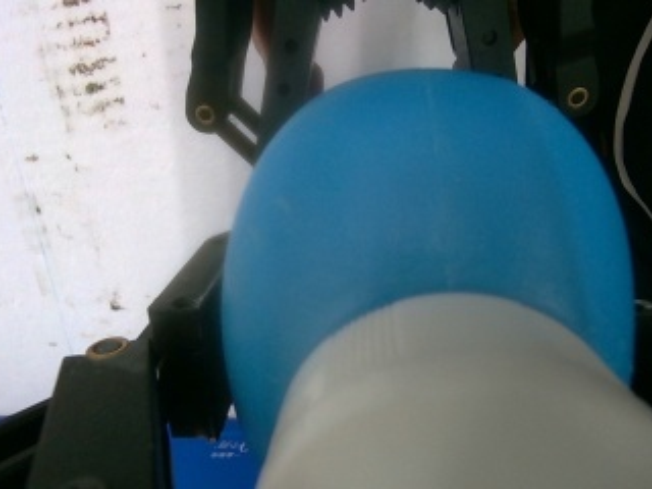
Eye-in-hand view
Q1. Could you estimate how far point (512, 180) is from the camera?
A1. About 7.6 centimeters from the camera.

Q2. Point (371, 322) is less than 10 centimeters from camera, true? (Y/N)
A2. Y

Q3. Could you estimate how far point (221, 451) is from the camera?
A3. 27.9 centimeters from the camera.

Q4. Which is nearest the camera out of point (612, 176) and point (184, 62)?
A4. Point (184, 62) is closer.

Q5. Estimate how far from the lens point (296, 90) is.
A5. About 11.2 centimeters.

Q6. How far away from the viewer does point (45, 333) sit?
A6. The camera is 30.8 centimeters from point (45, 333).

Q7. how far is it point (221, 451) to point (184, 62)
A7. Straight line: 23.4 centimeters.

